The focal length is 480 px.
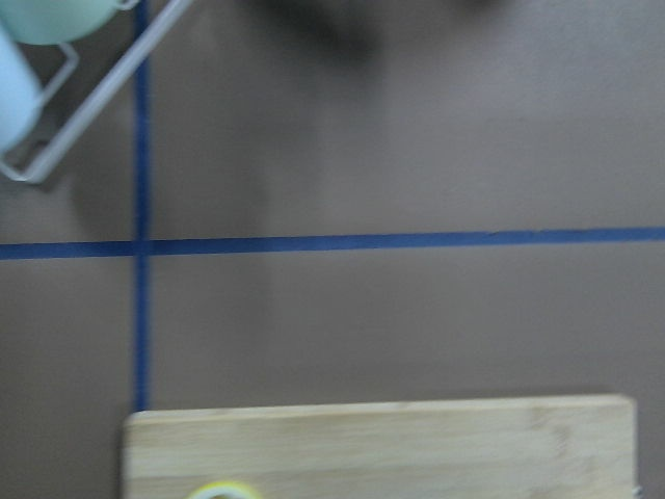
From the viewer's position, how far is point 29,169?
0.314 m

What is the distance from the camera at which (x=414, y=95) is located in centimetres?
33.2

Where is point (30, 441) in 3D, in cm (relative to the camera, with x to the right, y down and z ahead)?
(-19.6, 12.2, 31.1)

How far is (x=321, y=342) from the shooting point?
1.064 ft

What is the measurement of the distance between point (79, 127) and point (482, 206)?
275 mm

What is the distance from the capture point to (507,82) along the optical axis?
336 millimetres

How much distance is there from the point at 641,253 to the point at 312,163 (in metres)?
0.239

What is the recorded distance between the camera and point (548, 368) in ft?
1.093

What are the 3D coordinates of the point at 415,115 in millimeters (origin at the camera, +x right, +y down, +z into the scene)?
(56, -94, 332)

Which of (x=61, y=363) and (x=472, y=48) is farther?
(x=472, y=48)

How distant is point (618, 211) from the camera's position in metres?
0.339

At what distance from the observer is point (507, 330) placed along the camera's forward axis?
332 millimetres

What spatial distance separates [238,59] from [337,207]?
0.119 m

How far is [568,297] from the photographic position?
335 mm

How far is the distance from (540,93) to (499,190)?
0.075 meters

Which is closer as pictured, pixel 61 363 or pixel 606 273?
pixel 61 363

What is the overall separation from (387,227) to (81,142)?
21.0 centimetres

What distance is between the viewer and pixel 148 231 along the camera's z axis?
319 mm

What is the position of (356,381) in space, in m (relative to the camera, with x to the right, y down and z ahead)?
(0.016, 0.086, 0.325)

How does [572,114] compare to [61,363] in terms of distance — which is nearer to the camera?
[61,363]

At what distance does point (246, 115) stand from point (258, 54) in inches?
1.67
